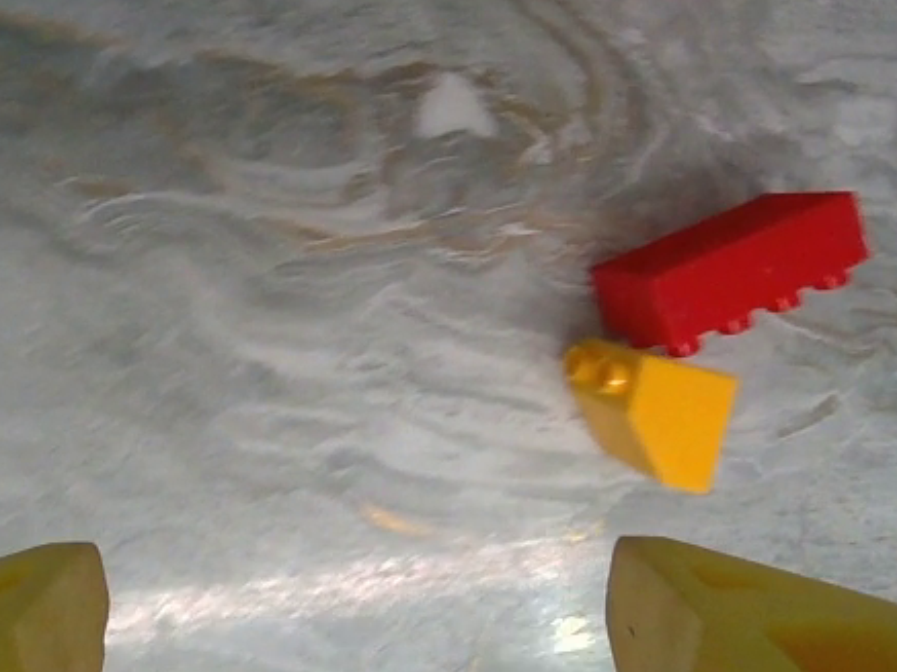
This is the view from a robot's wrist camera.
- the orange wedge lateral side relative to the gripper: right
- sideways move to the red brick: right: 9.4 cm
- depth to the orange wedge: 20.1 cm
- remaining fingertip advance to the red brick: 11.6 cm
